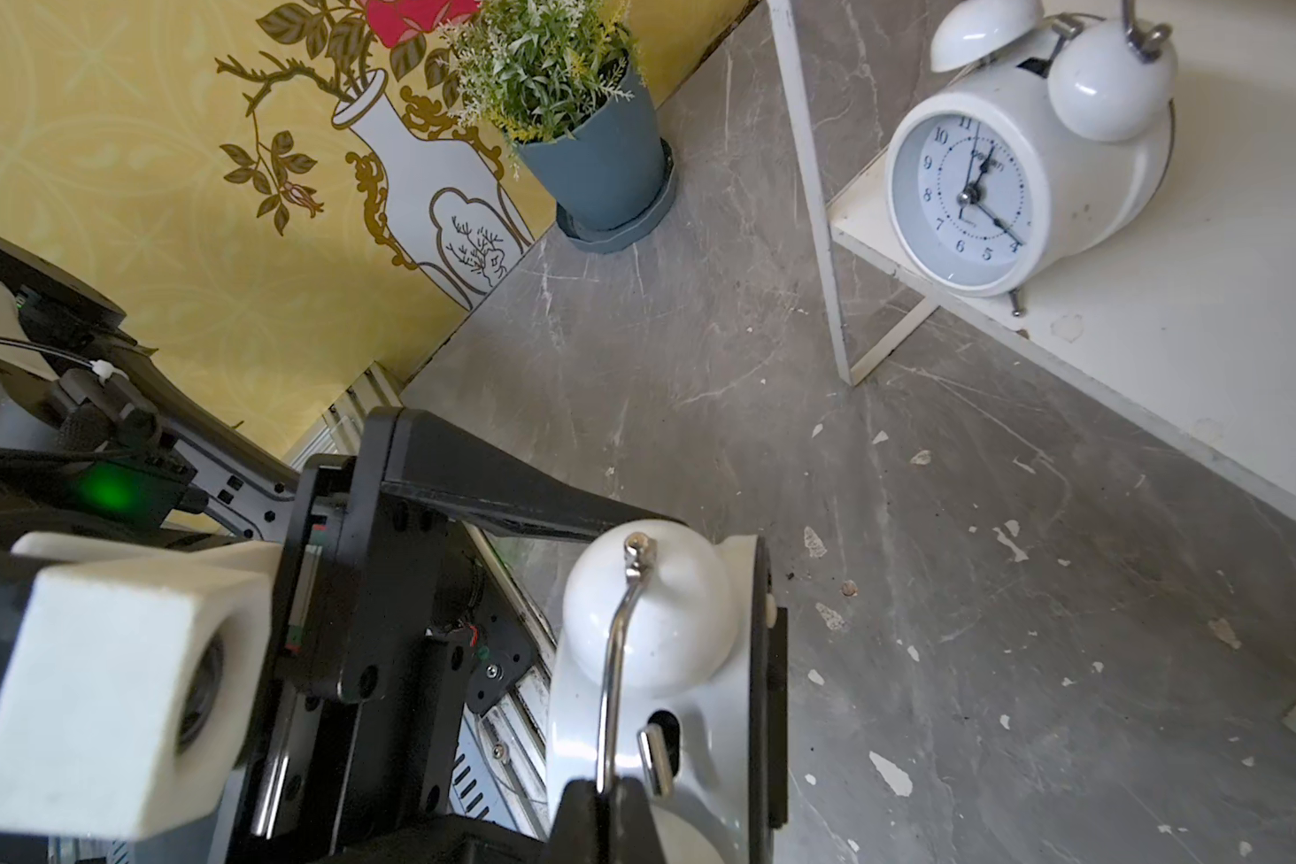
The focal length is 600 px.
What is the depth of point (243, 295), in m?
0.597
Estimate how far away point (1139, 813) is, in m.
0.299
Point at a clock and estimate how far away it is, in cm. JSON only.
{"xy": [1029, 158], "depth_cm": 19.2}
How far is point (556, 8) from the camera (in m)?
0.475
